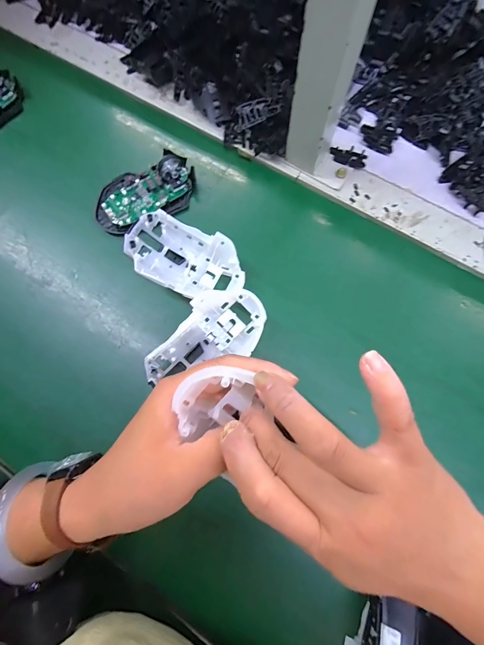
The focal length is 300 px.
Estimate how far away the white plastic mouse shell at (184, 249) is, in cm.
29.1
